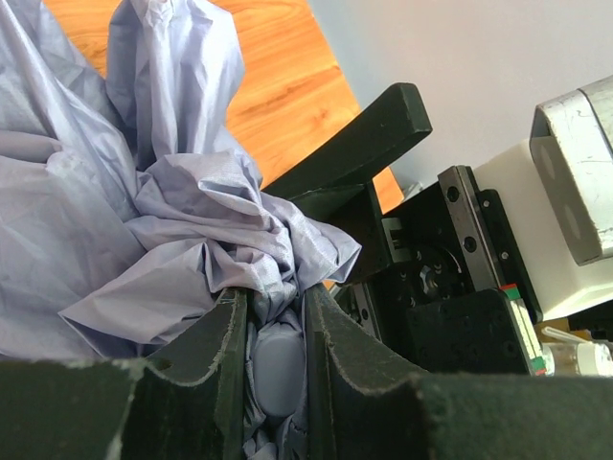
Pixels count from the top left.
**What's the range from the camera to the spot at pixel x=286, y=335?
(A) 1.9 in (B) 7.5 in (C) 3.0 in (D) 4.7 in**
(D)

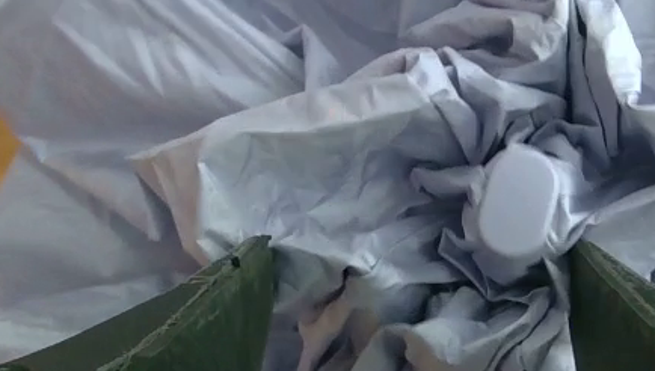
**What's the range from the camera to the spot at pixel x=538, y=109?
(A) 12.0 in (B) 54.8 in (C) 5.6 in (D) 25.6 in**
(C)

